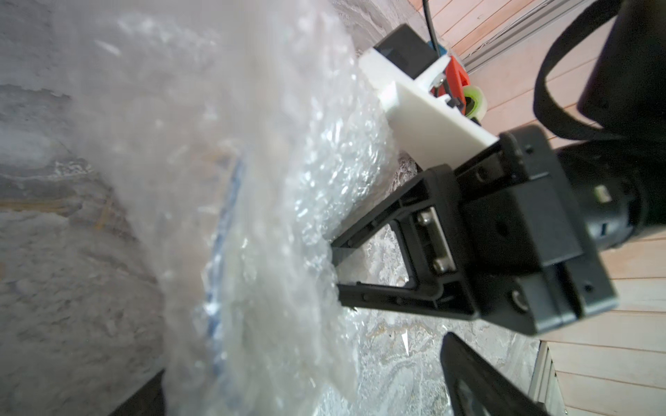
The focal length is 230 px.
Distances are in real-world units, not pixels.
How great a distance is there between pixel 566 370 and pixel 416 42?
773mm

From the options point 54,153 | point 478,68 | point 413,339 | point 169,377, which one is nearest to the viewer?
point 169,377

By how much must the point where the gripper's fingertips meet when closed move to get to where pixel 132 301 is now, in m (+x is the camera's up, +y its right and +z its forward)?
(0.015, -0.083, 0.004)

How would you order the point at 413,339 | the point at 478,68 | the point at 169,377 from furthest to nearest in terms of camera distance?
the point at 478,68
the point at 413,339
the point at 169,377

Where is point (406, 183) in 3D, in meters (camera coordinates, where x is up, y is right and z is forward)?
(0.012, 0.035, 0.103)

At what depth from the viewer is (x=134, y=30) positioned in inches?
4.77

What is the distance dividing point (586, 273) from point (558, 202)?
0.021 meters

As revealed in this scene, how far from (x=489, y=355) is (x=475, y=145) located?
354 millimetres

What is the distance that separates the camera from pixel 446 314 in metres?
0.098

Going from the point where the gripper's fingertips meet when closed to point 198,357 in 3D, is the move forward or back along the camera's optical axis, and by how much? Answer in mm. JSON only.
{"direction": "back", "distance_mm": 17}

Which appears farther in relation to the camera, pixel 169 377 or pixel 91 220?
pixel 91 220

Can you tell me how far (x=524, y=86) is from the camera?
1.894 feet

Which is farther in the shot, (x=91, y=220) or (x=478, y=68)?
(x=478, y=68)

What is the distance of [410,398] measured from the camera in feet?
0.643

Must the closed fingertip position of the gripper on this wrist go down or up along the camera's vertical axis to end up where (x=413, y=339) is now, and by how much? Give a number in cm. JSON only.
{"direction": "down", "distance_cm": 5.9}

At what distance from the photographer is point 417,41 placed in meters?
0.123

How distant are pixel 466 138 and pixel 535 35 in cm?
72.3

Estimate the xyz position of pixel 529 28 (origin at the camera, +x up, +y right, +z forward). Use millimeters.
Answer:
(408, 480, 552)

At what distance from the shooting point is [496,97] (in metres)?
0.617

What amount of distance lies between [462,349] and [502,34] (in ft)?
2.567

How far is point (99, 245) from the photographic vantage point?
0.314 feet

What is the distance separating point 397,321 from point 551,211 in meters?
0.162

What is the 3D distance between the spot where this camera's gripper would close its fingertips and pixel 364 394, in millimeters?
102

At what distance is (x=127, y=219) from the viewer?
10.1 cm

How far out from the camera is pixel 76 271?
0.296 feet

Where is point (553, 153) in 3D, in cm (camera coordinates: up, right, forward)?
(1.8, 7.3, 7.5)

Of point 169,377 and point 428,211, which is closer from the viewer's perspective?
point 169,377
